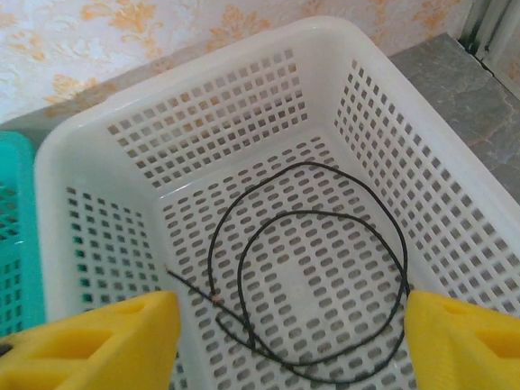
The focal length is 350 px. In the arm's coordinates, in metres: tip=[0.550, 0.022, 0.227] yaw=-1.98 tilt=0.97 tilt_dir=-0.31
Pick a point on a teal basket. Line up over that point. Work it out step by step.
Teal basket: at (24, 236)
Spot straight below the gripper: (332, 348)
Error right in the picture ≈ -0.189 m
Error up in the picture ≈ 0.062 m
Picture right, in the arm's axes = (cos(yaw), sin(yaw)) = (cos(-1.98), sin(-1.98)) = (-0.398, -0.917)
Picture up, in the arm's axes = (-sin(yaw), cos(yaw)) = (0.917, -0.398)
Move = error right · picture right + error up · picture up = -0.189 · (-0.398, -0.917) + 0.062 · (0.917, -0.398) = (0.132, 0.149) m
New position = tip + move = (0.550, 0.022) + (0.132, 0.149) = (0.682, 0.171) m
Distance to move = √(0.132² + 0.149²) = 0.199 m
Lined up before moving (within 0.02 m)? 0.199 ≥ 0.02, so no
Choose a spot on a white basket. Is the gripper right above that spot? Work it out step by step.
White basket: at (139, 176)
Spot straight below the gripper: (332, 348)
Error right in the picture ≈ -0.162 m
Error up in the picture ≈ 0.139 m
Picture right, in the arm's axes = (cos(yaw), sin(yaw)) = (cos(-1.98), sin(-1.98)) = (-0.398, -0.917)
Picture up, in the arm's axes = (-sin(yaw), cos(yaw)) = (0.917, -0.398)
Move = error right · picture right + error up · picture up = -0.162 · (-0.398, -0.917) + 0.139 · (0.917, -0.398) = (0.192, 0.093) m
New position = tip + move = (0.550, 0.022) + (0.192, 0.093) = (0.742, 0.115) m
Distance to move = √(0.192² + 0.093²) = 0.213 m
Lined up (within 0.02 m)? 0.213 ≥ 0.02, so no
